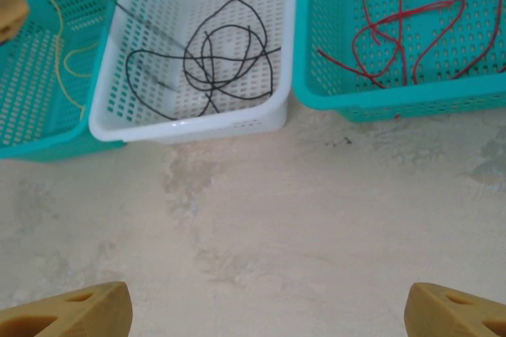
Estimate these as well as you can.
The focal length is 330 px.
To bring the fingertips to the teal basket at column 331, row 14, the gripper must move 7.4 centimetres right, 7.2 centimetres up and 37.6 centimetres forward.
